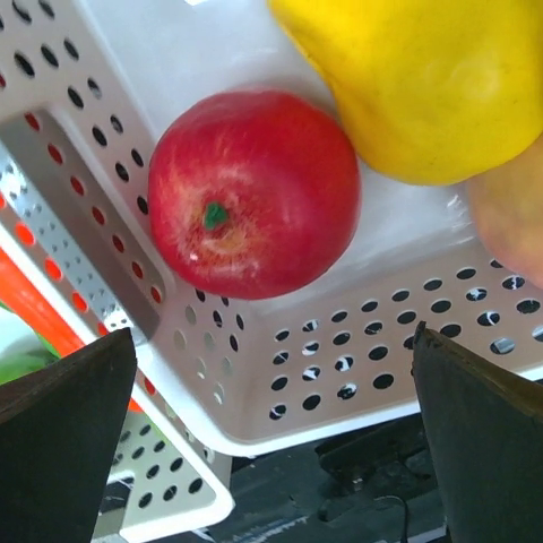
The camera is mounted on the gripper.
Question: If a marble started at the yellow fruit seen at x=432, y=79 and rolled straight toward the left edge of the photo, would it cross the photo's centre line?
Answer: yes

Question: Which of the red apple or the yellow fruit seen at x=432, y=79 could be slid right, as the camera sees it, without getting any closer to the other?
Answer: the yellow fruit

